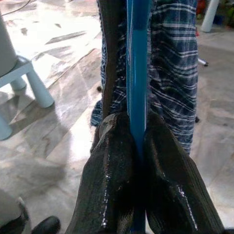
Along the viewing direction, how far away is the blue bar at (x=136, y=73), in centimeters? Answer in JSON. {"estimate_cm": 6.8}
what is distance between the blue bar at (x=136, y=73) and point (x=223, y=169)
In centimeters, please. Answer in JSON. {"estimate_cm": 94.6}
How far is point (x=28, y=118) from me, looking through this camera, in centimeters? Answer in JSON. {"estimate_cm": 108.5}
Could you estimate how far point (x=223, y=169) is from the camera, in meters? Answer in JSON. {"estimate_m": 0.851}
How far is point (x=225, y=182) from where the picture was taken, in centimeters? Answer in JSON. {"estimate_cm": 81.3}
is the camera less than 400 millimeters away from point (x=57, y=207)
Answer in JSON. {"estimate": false}
